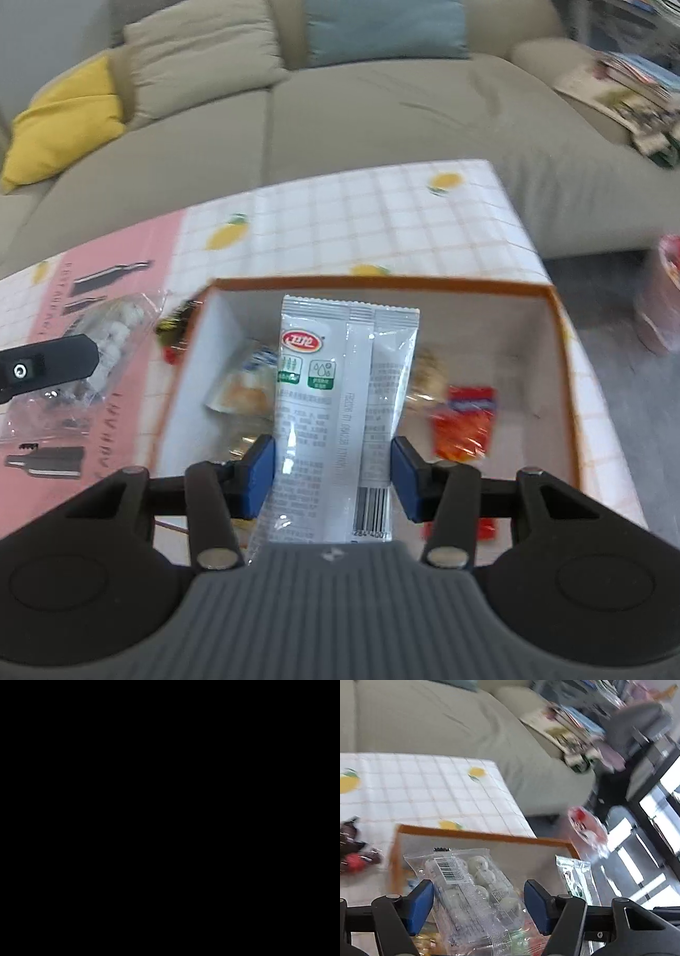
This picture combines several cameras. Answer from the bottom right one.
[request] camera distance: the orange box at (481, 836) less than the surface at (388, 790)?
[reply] yes
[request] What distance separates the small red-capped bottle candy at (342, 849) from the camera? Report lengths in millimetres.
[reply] 314 millimetres
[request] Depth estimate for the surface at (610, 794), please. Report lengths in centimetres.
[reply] 131.7 centimetres
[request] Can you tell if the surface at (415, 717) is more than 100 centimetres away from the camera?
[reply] no
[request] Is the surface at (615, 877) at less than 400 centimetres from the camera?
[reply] yes
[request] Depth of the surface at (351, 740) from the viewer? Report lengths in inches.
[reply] 20.7 inches
